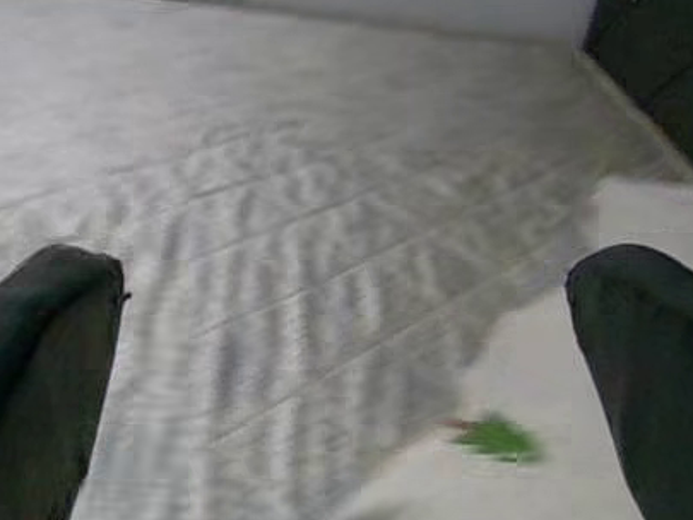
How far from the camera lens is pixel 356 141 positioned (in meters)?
0.929

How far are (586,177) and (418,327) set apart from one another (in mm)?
420

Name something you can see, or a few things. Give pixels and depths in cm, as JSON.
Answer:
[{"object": "small green scrap", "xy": [495, 435], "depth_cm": 39.6}]

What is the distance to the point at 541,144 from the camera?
1.005m

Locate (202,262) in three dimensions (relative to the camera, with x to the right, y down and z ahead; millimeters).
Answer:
(-143, 3, 680)

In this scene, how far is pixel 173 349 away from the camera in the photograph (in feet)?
1.909

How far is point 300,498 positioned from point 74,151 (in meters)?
0.523

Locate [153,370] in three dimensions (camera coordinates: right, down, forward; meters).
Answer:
(-0.158, 0.090, 0.560)

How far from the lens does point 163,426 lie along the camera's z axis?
0.519 m

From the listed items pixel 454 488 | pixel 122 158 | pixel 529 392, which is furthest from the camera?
pixel 122 158

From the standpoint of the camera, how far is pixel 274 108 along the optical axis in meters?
0.973

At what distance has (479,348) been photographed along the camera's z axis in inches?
25.45

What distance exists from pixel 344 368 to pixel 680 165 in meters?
0.674

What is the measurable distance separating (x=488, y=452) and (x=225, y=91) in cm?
74.7

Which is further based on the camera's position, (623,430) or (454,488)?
(454,488)

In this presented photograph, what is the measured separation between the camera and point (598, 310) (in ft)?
0.329

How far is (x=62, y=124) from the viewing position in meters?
0.855

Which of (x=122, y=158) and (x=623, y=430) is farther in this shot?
(x=122, y=158)
